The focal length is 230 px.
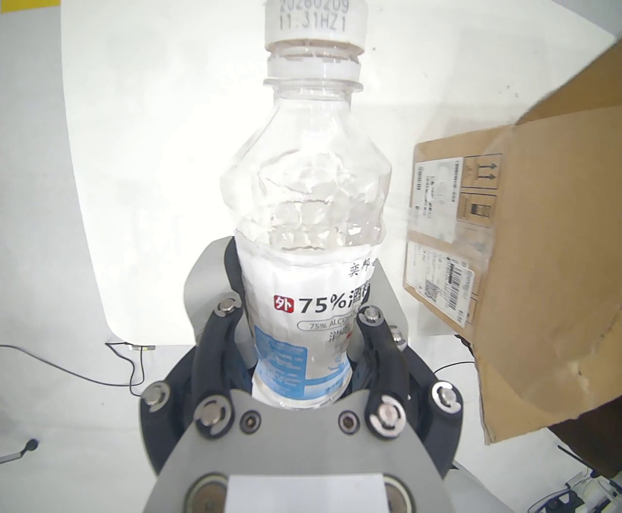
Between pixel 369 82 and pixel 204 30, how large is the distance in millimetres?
218

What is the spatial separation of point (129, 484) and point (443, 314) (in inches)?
80.93

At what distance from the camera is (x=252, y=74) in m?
0.286

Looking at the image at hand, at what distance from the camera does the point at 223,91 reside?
0.287 meters

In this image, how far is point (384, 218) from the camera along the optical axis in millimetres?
371

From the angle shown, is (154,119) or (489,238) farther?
(154,119)

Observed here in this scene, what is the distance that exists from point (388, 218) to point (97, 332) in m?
1.310

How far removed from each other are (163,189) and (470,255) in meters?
0.396

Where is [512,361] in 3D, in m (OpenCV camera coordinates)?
(0.202, 0.099, 0.209)

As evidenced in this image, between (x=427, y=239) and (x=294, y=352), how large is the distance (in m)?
0.300

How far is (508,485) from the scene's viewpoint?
1965 millimetres

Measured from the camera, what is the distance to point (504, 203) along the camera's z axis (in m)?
0.205

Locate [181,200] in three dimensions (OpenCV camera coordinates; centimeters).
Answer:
(-17.2, -8.2, 32.2)

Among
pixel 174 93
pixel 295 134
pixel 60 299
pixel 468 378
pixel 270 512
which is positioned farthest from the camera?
pixel 468 378

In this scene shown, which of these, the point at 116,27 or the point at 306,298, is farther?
the point at 116,27

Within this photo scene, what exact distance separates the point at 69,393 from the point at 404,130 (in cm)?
175.0

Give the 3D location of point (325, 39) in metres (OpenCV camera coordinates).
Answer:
(0.006, -0.061, 0.062)

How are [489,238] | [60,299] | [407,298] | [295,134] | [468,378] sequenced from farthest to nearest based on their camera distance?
[468,378] → [60,299] → [407,298] → [489,238] → [295,134]

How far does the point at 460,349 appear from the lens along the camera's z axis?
4.368ft

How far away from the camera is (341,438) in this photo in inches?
2.13

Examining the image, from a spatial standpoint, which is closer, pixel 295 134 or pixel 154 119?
pixel 295 134

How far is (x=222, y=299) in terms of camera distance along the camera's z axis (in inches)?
3.78

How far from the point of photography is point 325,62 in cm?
6.6
